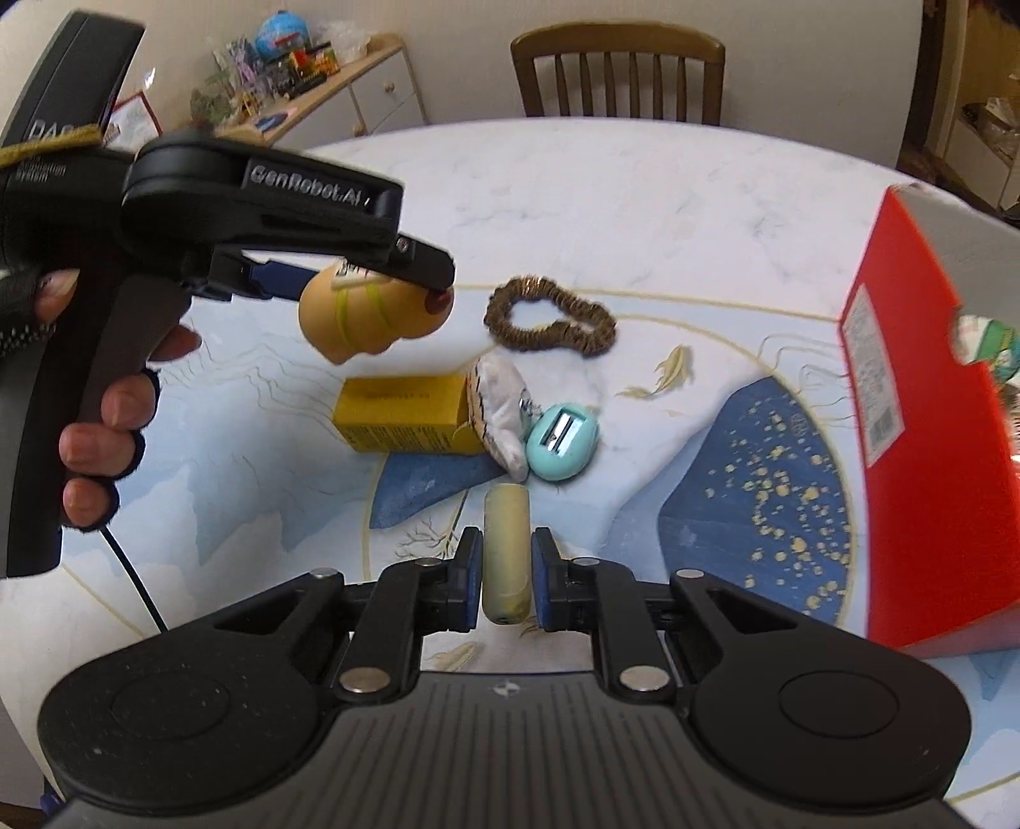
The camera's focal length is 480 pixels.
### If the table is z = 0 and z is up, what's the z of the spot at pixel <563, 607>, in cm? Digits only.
11

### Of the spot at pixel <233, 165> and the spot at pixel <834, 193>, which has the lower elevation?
spot at pixel <834, 193>

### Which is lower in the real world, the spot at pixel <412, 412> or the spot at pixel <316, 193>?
spot at pixel <412, 412>

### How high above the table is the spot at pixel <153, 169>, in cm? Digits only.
19

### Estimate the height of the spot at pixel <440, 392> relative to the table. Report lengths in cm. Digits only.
3

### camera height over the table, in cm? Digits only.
21

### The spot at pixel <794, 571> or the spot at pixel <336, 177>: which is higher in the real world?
spot at pixel <336, 177>

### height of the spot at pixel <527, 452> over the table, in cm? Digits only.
2

